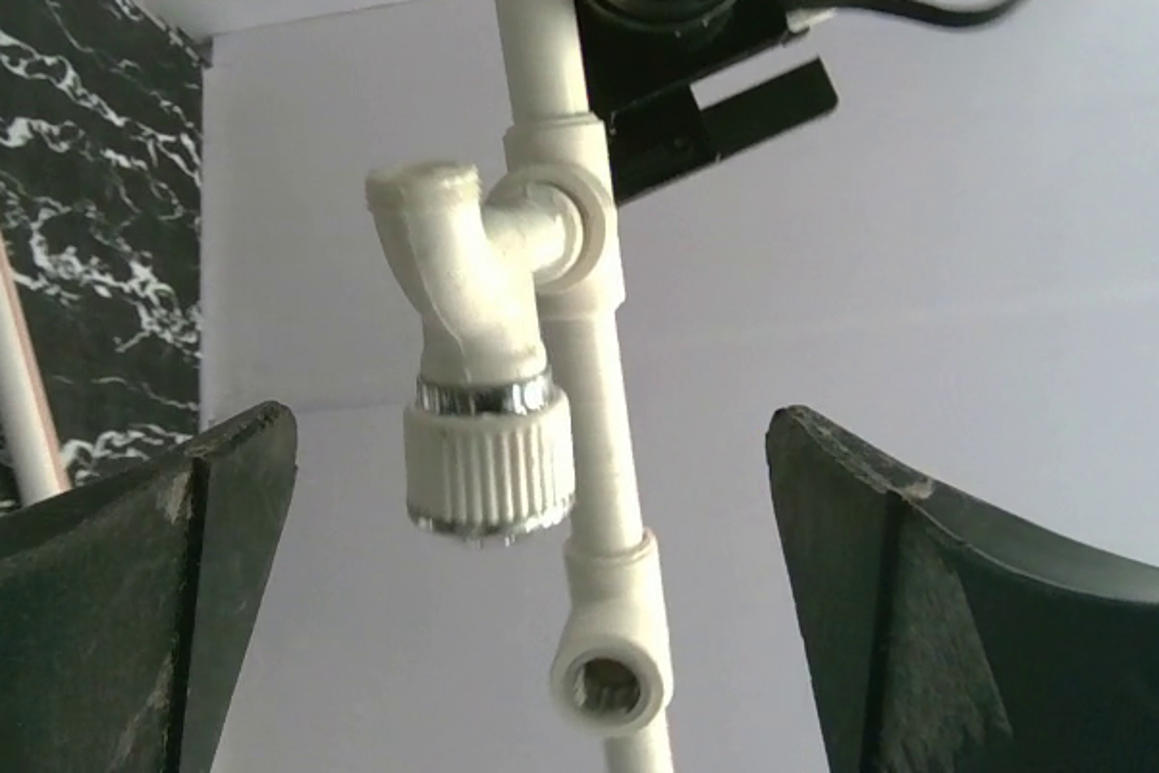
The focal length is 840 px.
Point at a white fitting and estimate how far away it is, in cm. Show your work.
Location: (614, 662)
Edges: (563, 642), (666, 632)
Span in the image = sqrt((666 - 563)**2 + (642 - 632)**2) = 103 px
True span ~ 3.6 cm
Depth = focal length * true span / span in the image = 840 * 3.6 / 103 = 29.4 cm
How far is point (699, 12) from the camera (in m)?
0.24
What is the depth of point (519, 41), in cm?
25.8
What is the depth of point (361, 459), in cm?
73.9
